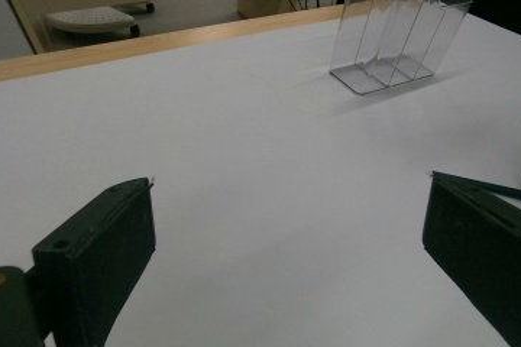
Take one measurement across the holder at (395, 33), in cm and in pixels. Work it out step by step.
Real span ≈ 13.2 cm
Opposite edges: (335, 46), (447, 46)
Span in pixels = 447 - 335 = 112 px
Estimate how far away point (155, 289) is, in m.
0.186
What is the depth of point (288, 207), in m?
0.234
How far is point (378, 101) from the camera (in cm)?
33.8
